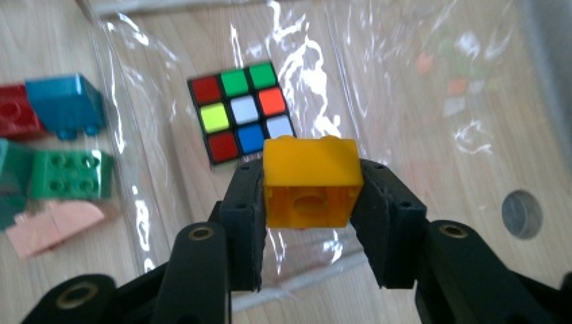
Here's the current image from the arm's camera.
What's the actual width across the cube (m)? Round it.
about 0.05 m

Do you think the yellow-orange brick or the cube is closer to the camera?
the yellow-orange brick

